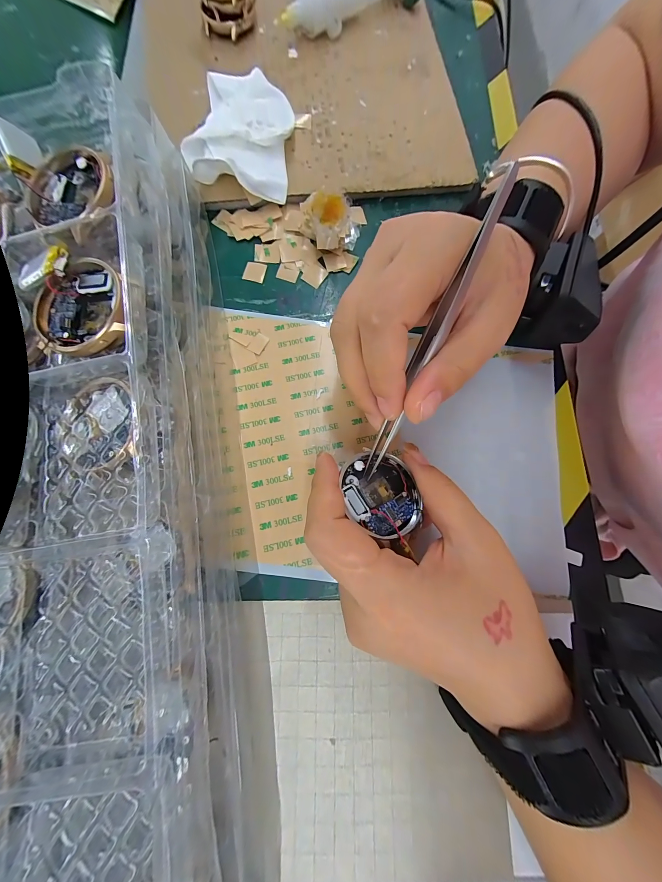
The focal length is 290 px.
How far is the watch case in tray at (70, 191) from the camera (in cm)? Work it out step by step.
Edge pixels: (28, 186), (114, 186)
Real size ≈ 4.3 cm
Size in the image = 114 − 28 = 86 px
Depth = focal length × real size ÷ size in the image = 290 × 4.3 ÷ 86 = 14.5 cm
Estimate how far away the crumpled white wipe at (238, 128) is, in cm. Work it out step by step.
Edge pixels: (257, 67), (258, 197)
Real size ≈ 9.9 cm
Size in the image = √((258 − 257)² + (197 − 67)²) = 130 px
Depth = focal length × real size ÷ size in the image = 290 × 9.9 ÷ 130 = 22.1 cm
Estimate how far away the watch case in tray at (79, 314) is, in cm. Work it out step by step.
Edge pixels: (79, 258), (79, 357)
Real size ≈ 4.5 cm
Size in the image = 357 − 258 = 99 px
Depth = focal length × real size ÷ size in the image = 290 × 4.5 ÷ 99 = 13.2 cm
